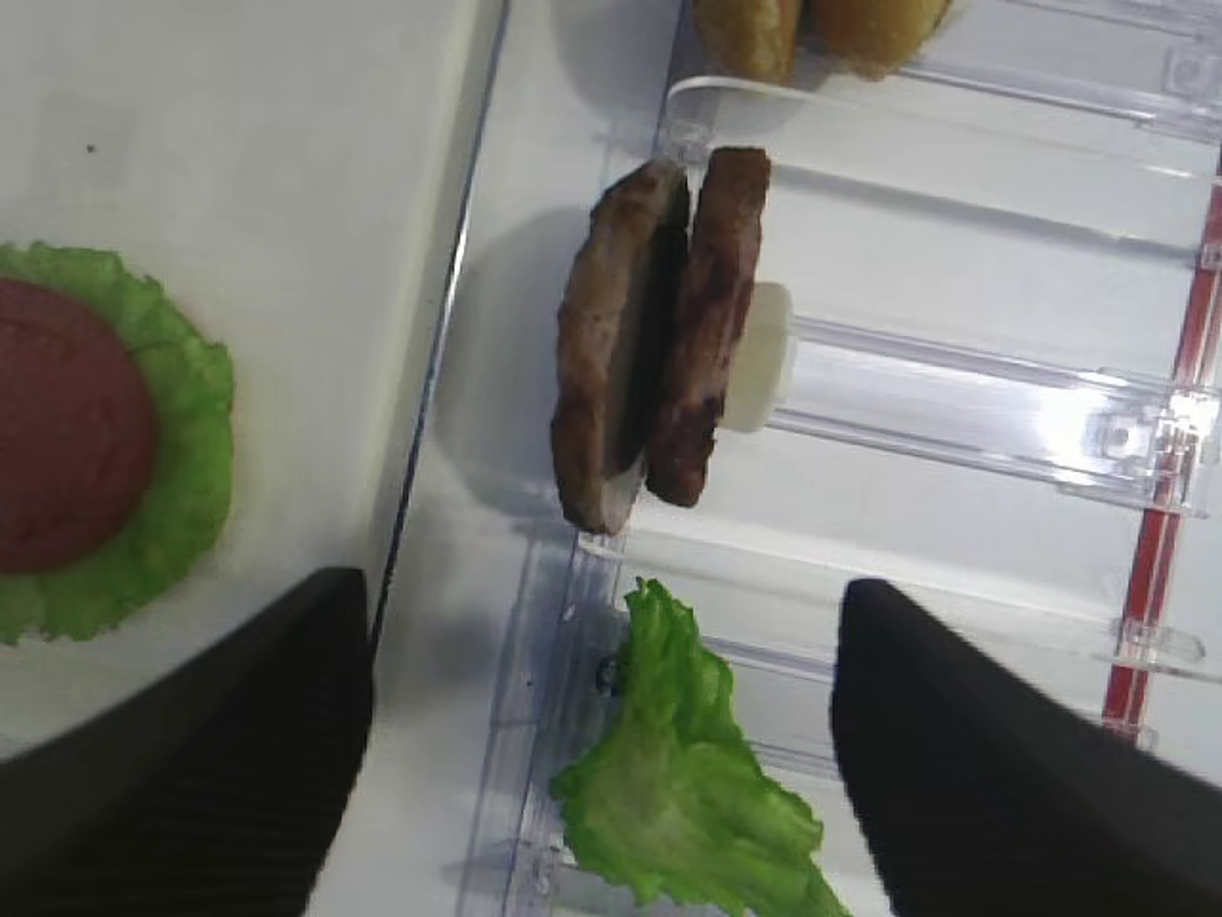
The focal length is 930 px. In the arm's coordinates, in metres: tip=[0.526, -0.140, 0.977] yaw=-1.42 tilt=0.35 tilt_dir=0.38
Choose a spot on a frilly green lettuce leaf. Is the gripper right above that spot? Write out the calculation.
Frilly green lettuce leaf: pixel (79, 600)
Where the gripper would land: (654, 492)
Error right in the picture ≈ -0.166 m
Error up in the picture ≈ -0.031 m
Picture right, in the arm's axes = (cos(yaw), sin(yaw)) = (cos(-1.42), sin(-1.42)) = (0.150, -0.989)
Picture up, in the arm's axes = (-sin(yaw), cos(yaw)) = (0.989, 0.150)
Move = error right × picture right + error up × picture up = -0.166 × (0.150, -0.989) + (-0.031) × (0.989, 0.150) = (-0.056, 0.160) m
New position = tip + move = (0.526, -0.140) + (-0.056, 0.160) = (0.470, 0.020) m
Length of the move = √((-0.056)² + 0.160²) = 0.170 m
Lined up (within 0.02 m)? 0.170 ≥ 0.02, so no
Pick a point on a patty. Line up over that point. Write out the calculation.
Patty: pixel (79, 415)
Where the gripper would land: (654, 492)
Error right in the picture ≈ -0.161 m
Error up in the picture ≈ 0.023 m
Picture right, in the arm's axes = (cos(yaw), sin(yaw)) = (cos(-1.42), sin(-1.42)) = (0.150, -0.989)
Picture up, in the arm's axes = (-sin(yaw), cos(yaw)) = (0.989, 0.150)
Move = error right × picture right + error up × picture up = -0.161 × (0.150, -0.989) + 0.023 × (0.989, 0.150) = (-0.001, 0.163) m
New position = tip + move = (0.526, -0.140) + (-0.001, 0.163) = (0.525, 0.023) m
Length of the move = √((-0.001)² + 0.163²) = 0.163 m
Lined up before moving (within 0.02 m)? 0.163 ≥ 0.02, so no
